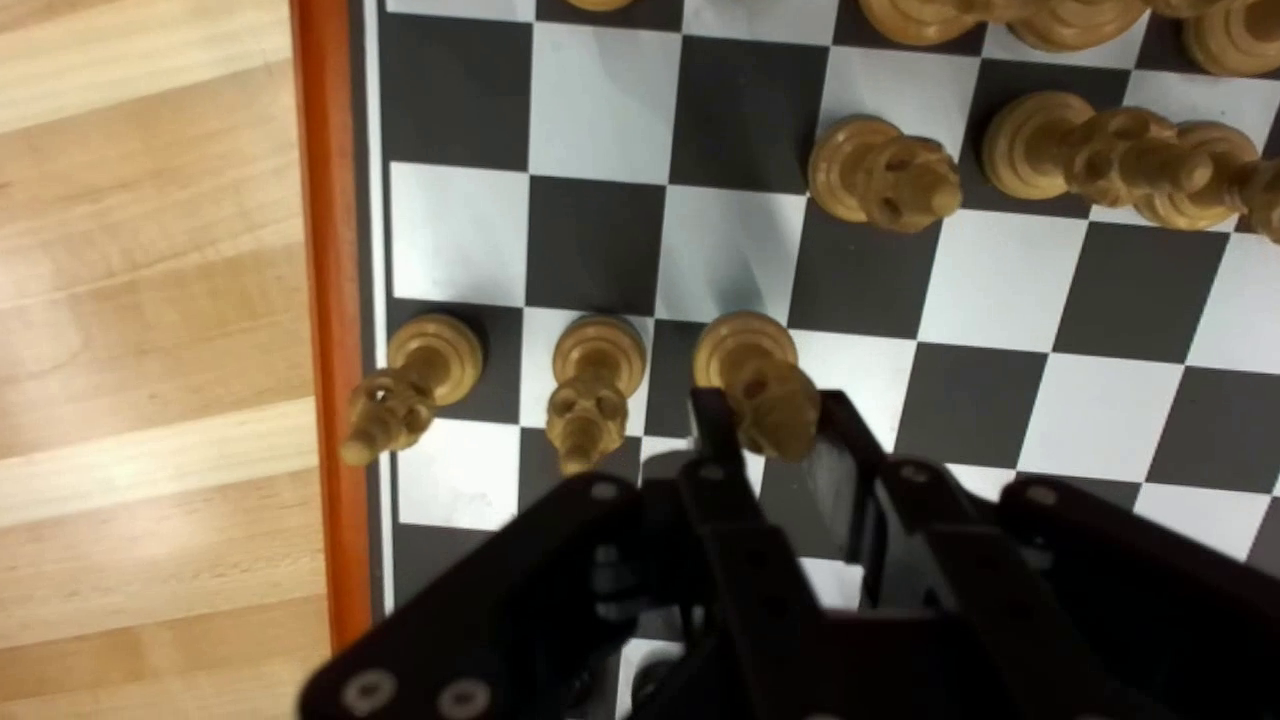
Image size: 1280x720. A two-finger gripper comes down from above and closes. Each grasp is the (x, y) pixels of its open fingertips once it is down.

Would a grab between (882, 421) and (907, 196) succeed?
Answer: No

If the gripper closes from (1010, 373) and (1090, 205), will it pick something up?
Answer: No

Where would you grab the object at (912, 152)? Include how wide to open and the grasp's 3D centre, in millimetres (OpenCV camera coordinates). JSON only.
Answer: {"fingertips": [[857, 265], [936, 84]], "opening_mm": 43, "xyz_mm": [58, -42, 169]}

